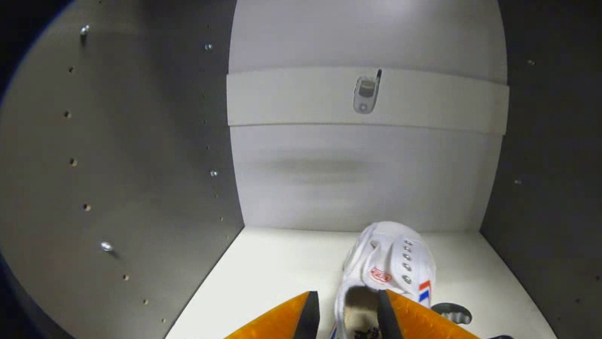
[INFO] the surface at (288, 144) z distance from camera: 33 centimetres
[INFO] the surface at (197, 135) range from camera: 27 centimetres
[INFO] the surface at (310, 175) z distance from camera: 34 centimetres
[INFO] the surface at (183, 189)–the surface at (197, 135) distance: 7 centimetres
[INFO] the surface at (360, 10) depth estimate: 26 centimetres
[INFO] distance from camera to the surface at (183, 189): 24 centimetres
